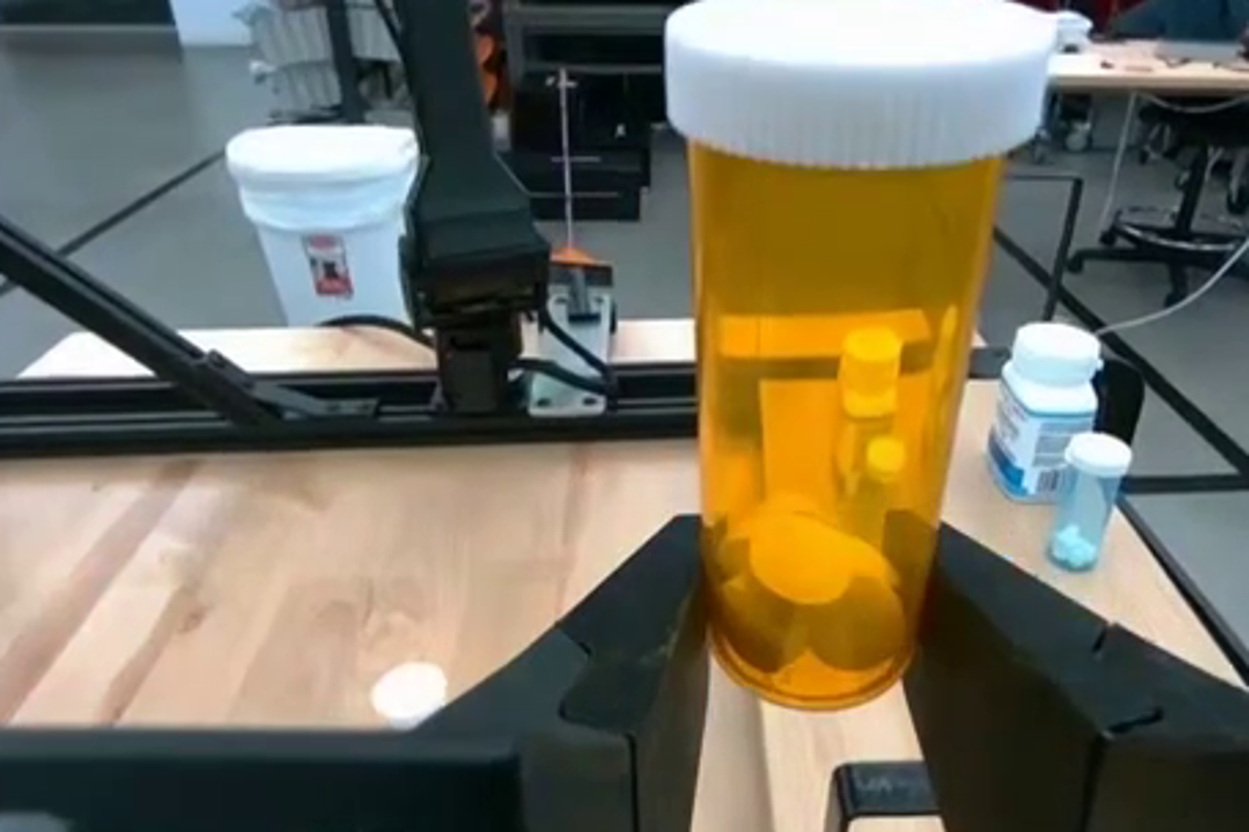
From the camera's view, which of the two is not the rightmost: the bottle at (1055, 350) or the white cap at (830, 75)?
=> the white cap
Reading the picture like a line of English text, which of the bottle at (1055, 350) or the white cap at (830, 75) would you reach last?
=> the bottle
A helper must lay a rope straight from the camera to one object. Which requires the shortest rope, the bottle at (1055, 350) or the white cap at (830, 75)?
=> the white cap
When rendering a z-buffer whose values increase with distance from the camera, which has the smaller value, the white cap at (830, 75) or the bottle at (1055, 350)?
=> the white cap
